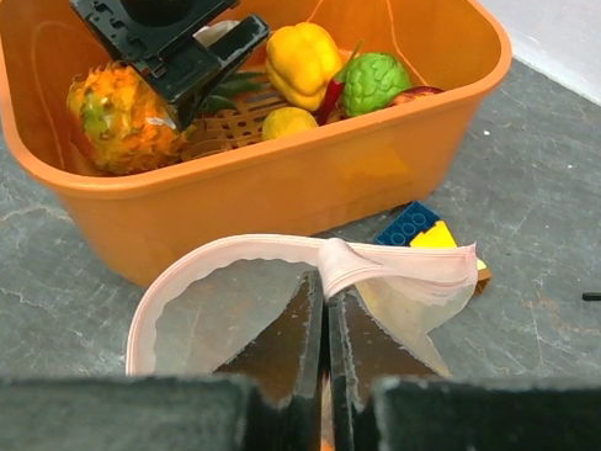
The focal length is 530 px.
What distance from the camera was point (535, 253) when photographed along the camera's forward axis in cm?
50.0

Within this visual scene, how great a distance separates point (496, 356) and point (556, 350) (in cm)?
5.4

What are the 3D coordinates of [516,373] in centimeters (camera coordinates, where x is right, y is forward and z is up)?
(17.8, 42.9, -12.2)

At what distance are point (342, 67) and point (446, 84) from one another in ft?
0.339

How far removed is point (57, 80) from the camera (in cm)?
49.2

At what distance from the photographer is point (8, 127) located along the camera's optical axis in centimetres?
34.5

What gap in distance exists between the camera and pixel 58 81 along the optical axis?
49.2cm

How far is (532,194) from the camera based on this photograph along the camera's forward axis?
54.4cm

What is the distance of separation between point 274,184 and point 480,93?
163 millimetres

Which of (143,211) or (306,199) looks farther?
(306,199)

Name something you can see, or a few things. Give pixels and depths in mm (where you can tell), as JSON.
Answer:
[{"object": "pink zipper", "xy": [244, 248]}, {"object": "tub", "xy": [306, 176], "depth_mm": 374}]

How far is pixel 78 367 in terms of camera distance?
0.426 m

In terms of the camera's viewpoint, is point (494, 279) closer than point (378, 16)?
Yes

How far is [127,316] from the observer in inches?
17.85

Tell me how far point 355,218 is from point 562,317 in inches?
8.04

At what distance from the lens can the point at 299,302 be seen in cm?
11.8

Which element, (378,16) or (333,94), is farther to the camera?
(378,16)

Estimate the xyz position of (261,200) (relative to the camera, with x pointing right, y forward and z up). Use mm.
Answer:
(-27, 376, 18)
